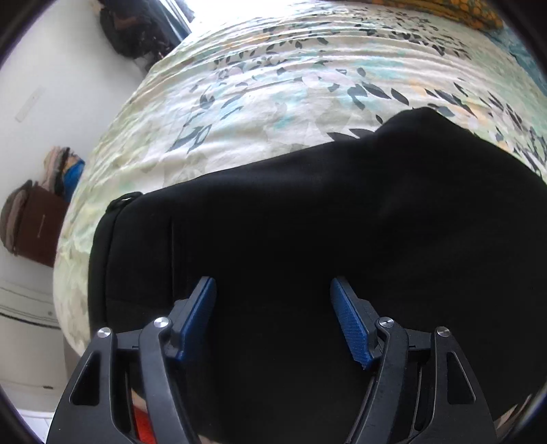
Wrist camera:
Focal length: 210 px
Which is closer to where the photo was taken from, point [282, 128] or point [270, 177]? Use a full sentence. From the camera's viewpoint, the closer of point [282, 128] and point [270, 177] is point [270, 177].
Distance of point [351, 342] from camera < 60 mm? no
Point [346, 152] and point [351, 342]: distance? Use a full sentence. The real-world distance between point [346, 152] and point [351, 342] is approximately 117 mm.
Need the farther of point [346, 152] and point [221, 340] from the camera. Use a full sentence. Depth comparison of point [346, 152] and point [221, 340]: the farther is point [346, 152].
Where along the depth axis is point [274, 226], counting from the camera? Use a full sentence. The photo places point [274, 226] at a depth of 124 mm.
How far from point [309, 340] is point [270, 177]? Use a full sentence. The Euclidean distance from point [270, 177] to point [309, 340] measures 102 mm.
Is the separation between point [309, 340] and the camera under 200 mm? yes
